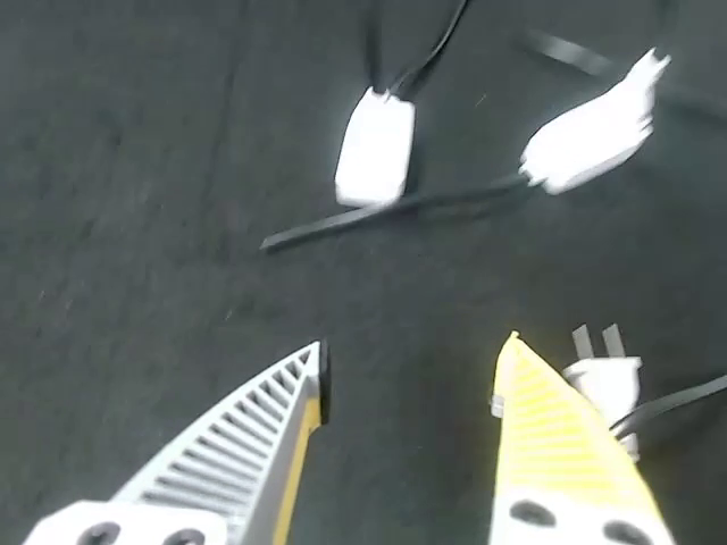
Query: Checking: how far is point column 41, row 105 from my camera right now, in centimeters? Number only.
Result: 27.1
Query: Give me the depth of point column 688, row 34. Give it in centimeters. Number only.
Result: 30.3
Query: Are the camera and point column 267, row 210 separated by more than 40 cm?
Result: no
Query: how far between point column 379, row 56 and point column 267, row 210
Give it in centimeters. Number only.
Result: 11.7
